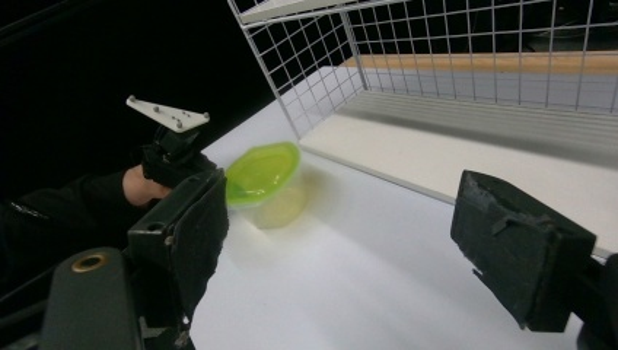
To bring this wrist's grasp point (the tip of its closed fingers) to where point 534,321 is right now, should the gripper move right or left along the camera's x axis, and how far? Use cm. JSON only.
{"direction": "right", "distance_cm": 4.1}

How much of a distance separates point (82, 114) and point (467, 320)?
46.84 inches

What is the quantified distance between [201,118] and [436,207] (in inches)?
11.23

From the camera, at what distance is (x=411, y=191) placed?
0.326 meters

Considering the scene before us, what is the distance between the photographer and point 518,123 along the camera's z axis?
1.054ft

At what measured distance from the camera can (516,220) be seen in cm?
7.0

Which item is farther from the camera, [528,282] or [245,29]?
[245,29]

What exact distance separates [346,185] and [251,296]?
16.1cm

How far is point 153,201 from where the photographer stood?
0.411m

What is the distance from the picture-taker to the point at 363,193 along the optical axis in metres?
0.353

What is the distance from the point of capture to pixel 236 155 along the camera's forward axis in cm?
54.7

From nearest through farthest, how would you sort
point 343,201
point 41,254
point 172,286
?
point 172,286 → point 343,201 → point 41,254

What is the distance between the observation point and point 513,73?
0.413m

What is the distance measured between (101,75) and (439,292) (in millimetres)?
1150

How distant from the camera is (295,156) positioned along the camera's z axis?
1.175 ft

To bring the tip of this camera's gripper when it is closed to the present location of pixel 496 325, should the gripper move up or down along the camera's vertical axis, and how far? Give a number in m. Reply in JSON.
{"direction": "down", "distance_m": 0.091}

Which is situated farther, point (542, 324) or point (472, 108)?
point (472, 108)

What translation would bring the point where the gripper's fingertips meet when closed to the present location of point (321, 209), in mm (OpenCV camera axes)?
(7, 30, 248)

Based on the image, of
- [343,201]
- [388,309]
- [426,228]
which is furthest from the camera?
[343,201]

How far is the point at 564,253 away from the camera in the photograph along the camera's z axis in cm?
6.1

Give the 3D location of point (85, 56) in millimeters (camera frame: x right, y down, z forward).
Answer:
(-684, -369, 966)

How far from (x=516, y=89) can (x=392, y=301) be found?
30.9cm

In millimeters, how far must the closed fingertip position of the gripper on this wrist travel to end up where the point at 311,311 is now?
187

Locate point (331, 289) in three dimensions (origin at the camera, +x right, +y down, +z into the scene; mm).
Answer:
(21, 99, 276)

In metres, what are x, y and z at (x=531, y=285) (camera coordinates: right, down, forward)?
(0.048, 0.023, 0.067)

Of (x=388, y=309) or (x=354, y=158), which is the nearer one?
(x=388, y=309)

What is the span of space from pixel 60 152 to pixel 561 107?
4.180 ft
